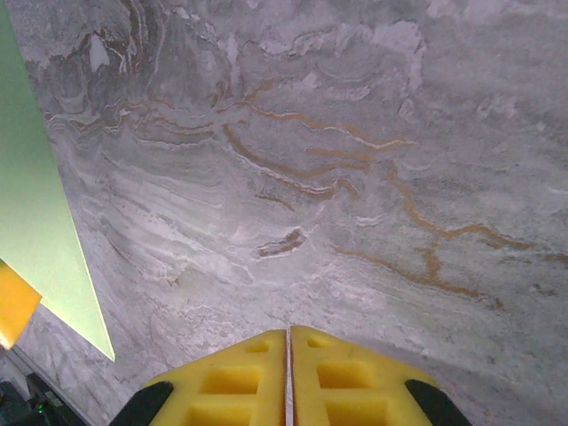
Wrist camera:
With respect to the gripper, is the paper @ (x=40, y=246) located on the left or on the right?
Left
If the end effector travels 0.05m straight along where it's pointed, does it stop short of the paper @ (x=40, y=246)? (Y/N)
Y
